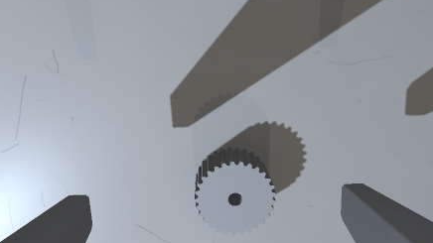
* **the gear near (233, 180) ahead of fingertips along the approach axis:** 2 cm
